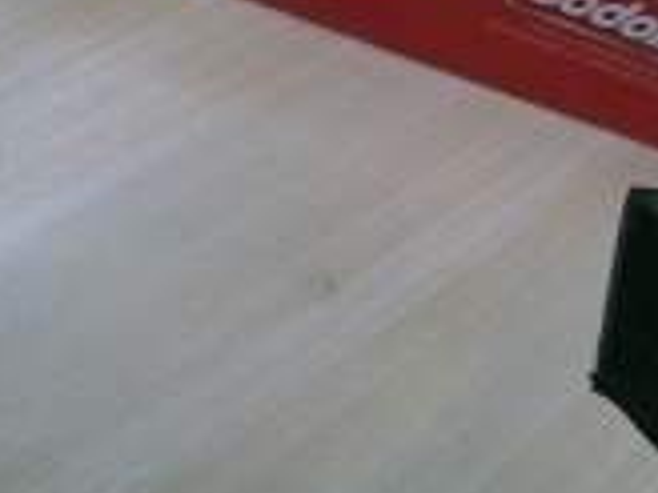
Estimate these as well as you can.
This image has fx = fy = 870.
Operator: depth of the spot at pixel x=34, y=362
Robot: Approx. 13.1 cm.
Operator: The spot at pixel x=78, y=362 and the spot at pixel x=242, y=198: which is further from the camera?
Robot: The spot at pixel x=242, y=198.
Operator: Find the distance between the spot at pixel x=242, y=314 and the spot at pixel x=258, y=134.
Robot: Approx. 3.4 cm.
